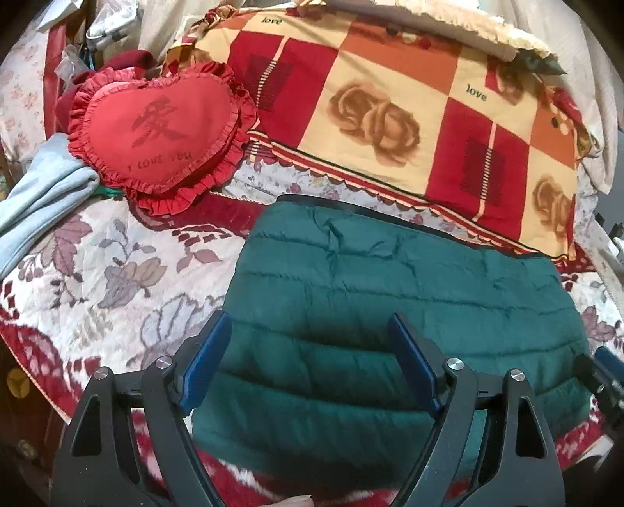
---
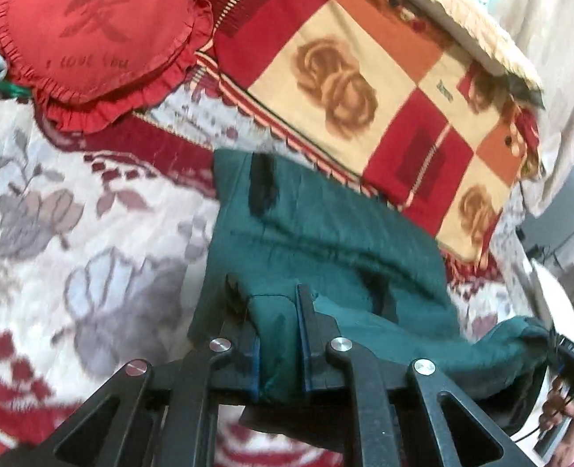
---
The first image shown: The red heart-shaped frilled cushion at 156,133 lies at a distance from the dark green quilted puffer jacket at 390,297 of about 0.50 meters.
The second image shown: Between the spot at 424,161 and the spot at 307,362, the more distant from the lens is the spot at 424,161.
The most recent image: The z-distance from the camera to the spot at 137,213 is 0.30 meters.
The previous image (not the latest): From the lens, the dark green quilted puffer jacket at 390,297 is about 0.17 meters away.
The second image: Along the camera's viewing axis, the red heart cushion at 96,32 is 0.24 meters out.
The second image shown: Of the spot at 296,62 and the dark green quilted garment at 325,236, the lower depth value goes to the dark green quilted garment at 325,236.
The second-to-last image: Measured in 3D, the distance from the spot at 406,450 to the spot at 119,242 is 0.50 meters.
